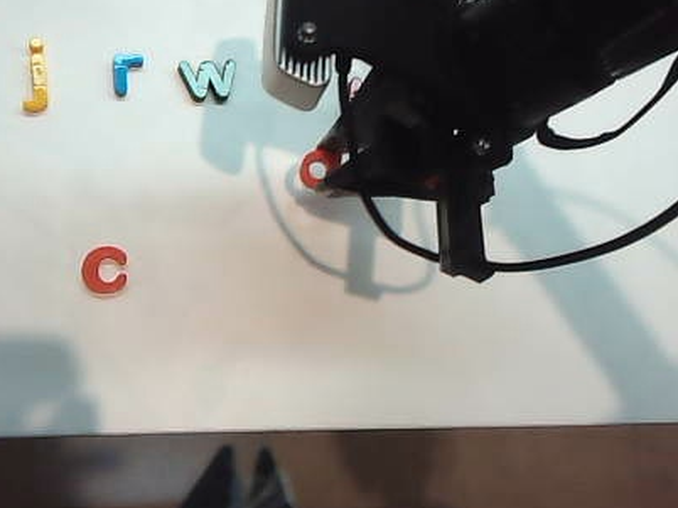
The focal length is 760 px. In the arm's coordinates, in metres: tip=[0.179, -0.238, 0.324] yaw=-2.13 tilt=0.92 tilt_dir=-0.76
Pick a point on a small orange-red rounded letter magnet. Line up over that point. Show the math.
Small orange-red rounded letter magnet: at (95, 282)
Where the gripper would land: (106, 477)
Offset right in the picture ≈ -0.028 m
Offset up in the picture ≈ 0.092 m
Picture right, in the arm's axes = (cos(yaw), sin(yaw)) = (cos(-2.13), sin(-2.13)) = (-0.531, -0.848)
Picture up, in the arm's axes = (-sin(yaw), cos(yaw)) = (0.848, -0.531)
Move = offset right × picture right + offset up × picture up = -0.028 × (-0.531, -0.848) + 0.092 × (0.848, -0.531) = (0.093, -0.025) m
New position = tip + move = (0.179, -0.238) + (0.093, -0.025) = (0.272, -0.263) m
Distance to move = √(0.093² + (-0.025)²) = 0.096 m
Lined up before moving (within 0.02 m)? 0.096 ≥ 0.02, so no
